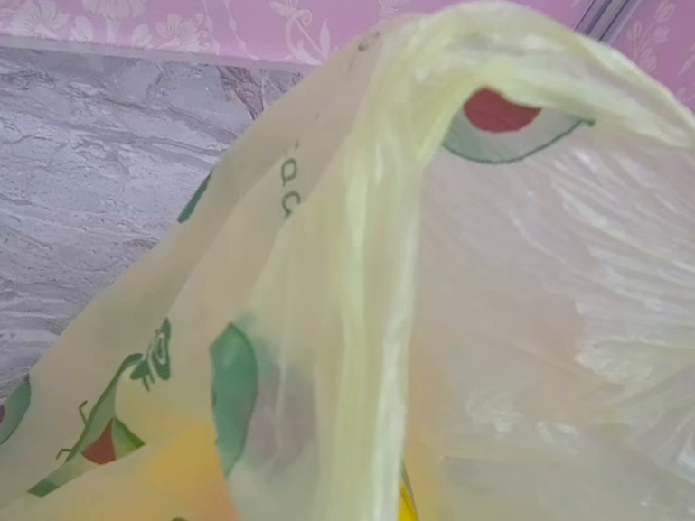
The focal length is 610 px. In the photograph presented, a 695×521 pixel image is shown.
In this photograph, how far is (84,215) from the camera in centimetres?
39.2

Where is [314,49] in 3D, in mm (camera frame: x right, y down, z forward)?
(-33, -200, 654)

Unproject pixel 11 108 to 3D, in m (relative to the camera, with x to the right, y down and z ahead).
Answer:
(-0.227, -0.094, 0.430)

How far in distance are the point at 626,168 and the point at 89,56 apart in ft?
1.560

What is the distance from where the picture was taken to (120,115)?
469mm

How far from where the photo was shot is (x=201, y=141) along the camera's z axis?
486mm

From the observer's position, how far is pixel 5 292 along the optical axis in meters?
0.334

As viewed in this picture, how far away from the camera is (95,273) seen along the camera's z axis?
367 mm

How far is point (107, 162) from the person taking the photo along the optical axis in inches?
16.97

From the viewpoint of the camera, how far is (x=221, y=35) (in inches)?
23.34

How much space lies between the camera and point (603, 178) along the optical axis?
0.411ft

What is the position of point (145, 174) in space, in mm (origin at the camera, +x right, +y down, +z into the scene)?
(-141, -54, 437)

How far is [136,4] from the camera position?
1.765ft
